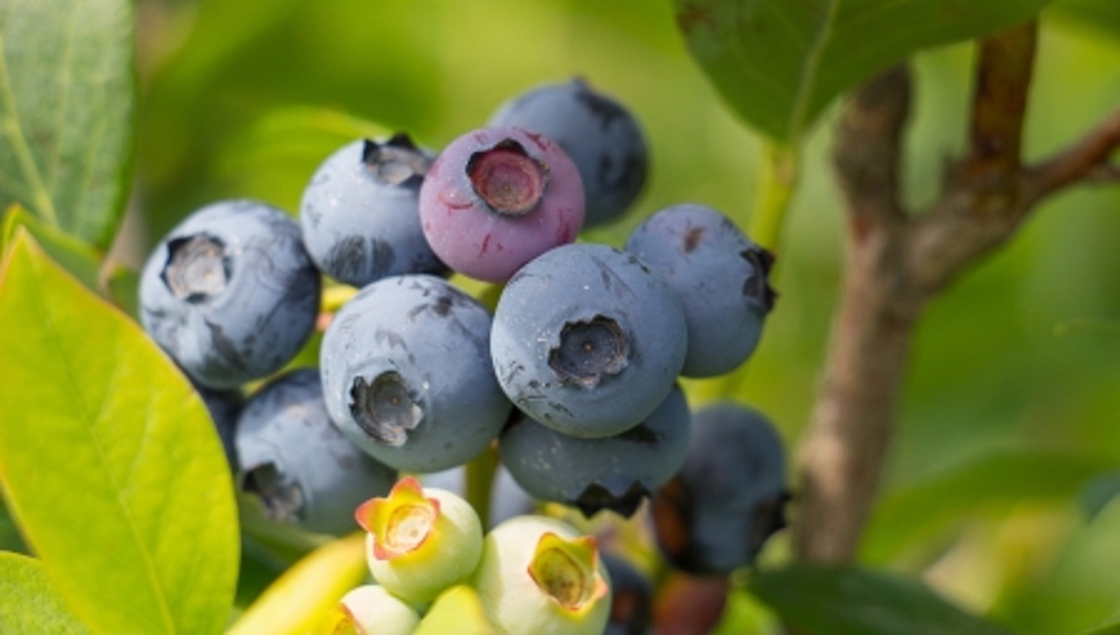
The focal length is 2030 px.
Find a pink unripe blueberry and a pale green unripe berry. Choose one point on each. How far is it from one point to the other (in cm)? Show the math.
Pink unripe blueberry: at (501, 202), depth ≈ 16.8 cm
Pale green unripe berry: at (421, 541), depth ≈ 15.8 cm
Difference across the image ≈ 2.7 cm
Depth difference = 16.8 - 15.8 = 1.0 cm
Straight-line distance = sqrt(difference across the image^2 + depth difference^2) = sqrt(2.7^2 + 1.0^2) = 2.9 cm
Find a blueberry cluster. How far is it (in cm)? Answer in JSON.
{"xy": [469, 354], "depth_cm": 16.6}
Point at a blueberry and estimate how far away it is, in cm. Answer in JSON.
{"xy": [414, 374], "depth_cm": 16.4}
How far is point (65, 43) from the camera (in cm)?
20.3
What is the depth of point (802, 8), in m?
0.19
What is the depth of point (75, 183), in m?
0.21
